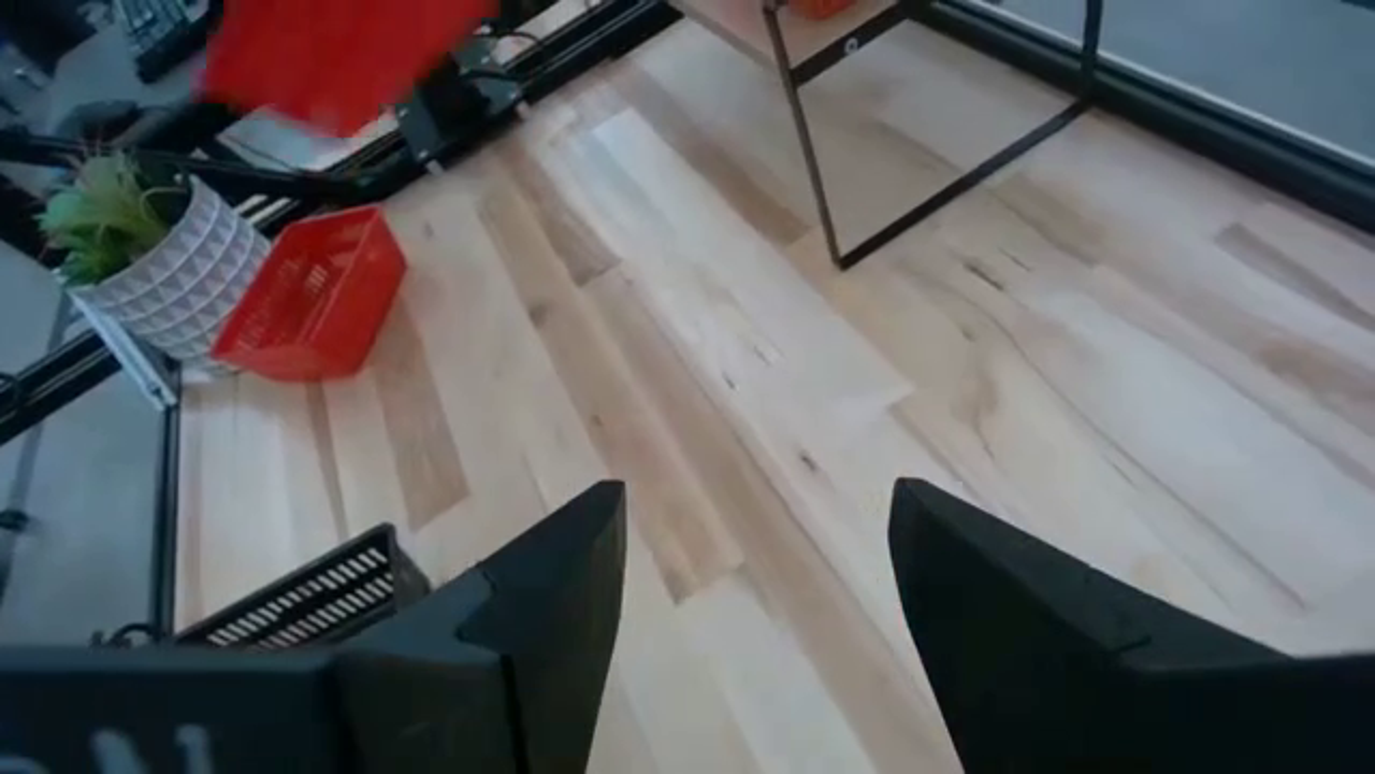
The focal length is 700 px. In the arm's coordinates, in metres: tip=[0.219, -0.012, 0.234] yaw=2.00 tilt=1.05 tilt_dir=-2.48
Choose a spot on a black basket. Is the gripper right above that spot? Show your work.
Black basket: pixel (351, 590)
Spot straight below the gripper: (934, 766)
Offset right in the image ≈ -0.312 m
Offset up in the image ≈ 0.103 m
Image right, in the arm's axes = (cos(yaw), sin(yaw)) = (cos(2.00), sin(2.00)) = (-0.416, 0.909)
Image up, in the arm's axes = (-sin(yaw), cos(yaw)) = (-0.909, -0.416)
Move = offset right × image right + offset up × image up = -0.312 × (-0.416, 0.909) + 0.103 × (-0.909, -0.416) = (0.036, -0.326) m
Target = tip + move = (0.219, -0.012) + (0.036, -0.326) = (0.255, -0.338) m
Length of the move = √(0.036² + (-0.326)²) = 0.328 m
Lined up (within 0.02 m)? 0.328 ≥ 0.02, so no
